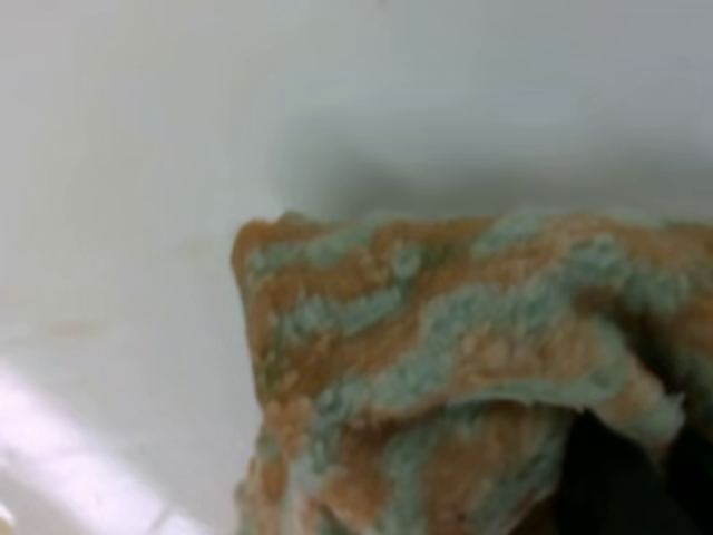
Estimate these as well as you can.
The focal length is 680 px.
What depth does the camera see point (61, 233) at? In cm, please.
From the viewpoint of this photo, point (61, 233) is 15.5 cm away.
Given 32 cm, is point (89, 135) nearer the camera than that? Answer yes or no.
Yes.
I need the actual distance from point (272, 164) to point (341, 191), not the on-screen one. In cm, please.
The distance separating point (272, 164) and point (341, 191) is roughly 1.6 cm.
